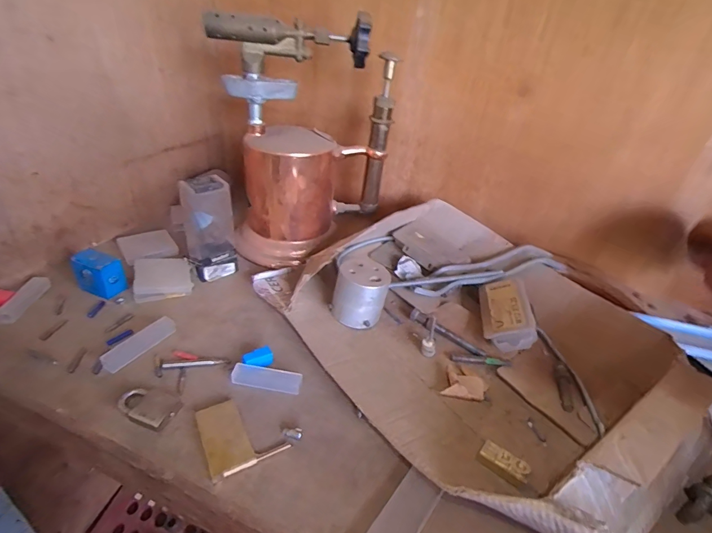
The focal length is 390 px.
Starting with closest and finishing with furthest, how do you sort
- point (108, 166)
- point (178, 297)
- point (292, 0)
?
point (178, 297)
point (108, 166)
point (292, 0)

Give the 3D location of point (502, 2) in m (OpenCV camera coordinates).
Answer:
(0.151, -0.273, 0.400)

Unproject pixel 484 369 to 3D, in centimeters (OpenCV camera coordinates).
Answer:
(11.3, 9.0, 34.0)

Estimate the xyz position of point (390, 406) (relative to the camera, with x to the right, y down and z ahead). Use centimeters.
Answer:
(2.6, 10.6, 29.4)

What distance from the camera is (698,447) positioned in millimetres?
284

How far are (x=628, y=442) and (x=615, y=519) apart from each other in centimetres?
4.3

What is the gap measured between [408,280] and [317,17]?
344mm

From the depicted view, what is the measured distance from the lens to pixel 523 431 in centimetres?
29.6

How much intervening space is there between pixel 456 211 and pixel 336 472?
13.43 inches

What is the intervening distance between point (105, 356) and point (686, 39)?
583mm

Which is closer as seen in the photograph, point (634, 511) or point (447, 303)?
point (634, 511)

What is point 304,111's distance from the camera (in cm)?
53.5

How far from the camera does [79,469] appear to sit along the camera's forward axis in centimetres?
51.5

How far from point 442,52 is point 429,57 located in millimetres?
16

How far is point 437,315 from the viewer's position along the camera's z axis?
0.396 m

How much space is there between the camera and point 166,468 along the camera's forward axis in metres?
0.251

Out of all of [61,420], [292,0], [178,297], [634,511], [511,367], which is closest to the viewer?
[634,511]

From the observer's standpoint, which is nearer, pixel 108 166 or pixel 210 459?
pixel 210 459

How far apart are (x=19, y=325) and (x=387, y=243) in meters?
0.378

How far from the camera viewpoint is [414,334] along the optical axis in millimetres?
372

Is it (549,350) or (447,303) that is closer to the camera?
(549,350)

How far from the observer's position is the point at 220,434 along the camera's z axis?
0.883 feet

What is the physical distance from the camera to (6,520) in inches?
56.45
